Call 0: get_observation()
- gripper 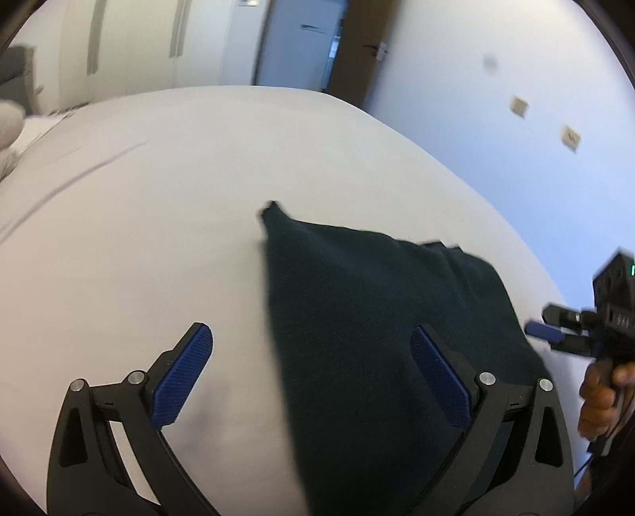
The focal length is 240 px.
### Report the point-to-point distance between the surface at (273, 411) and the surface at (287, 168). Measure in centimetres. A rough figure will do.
They're about 26 cm apart.

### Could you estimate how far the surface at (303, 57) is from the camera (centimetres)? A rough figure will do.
The surface at (303, 57) sits about 239 cm away.

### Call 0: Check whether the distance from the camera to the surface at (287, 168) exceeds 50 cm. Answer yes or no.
No.

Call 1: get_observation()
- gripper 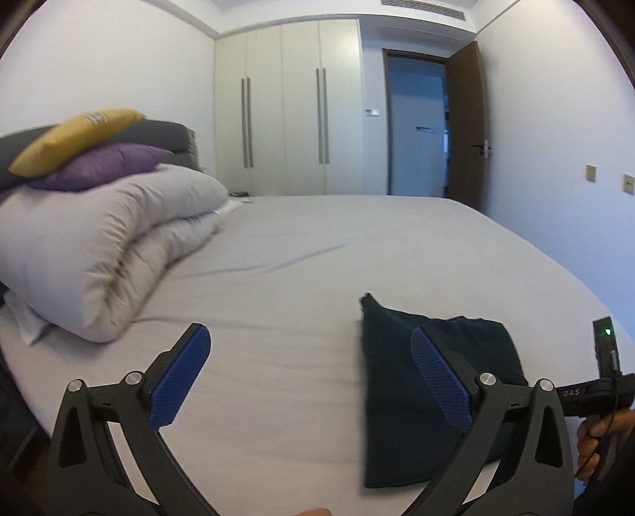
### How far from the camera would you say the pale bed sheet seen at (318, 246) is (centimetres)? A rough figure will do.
Its depth is about 72 cm.

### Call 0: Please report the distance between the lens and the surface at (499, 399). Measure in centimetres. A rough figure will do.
Depth: 5 cm.

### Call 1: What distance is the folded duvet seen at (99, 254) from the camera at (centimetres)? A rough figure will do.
The depth is 31 cm.

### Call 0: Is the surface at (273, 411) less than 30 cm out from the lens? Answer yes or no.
Yes.

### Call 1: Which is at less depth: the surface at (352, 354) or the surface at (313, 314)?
The surface at (352, 354), by the look of it.

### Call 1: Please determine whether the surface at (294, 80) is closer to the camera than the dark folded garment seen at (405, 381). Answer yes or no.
No.

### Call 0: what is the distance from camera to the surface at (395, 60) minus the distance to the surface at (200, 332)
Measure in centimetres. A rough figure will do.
About 136 cm.

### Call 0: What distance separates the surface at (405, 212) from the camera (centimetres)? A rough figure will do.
Somewhere near 26 cm.

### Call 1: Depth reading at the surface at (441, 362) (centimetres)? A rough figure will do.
Close to 8 cm.

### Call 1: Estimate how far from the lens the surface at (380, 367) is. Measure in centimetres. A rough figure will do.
It's roughly 27 cm from the lens.

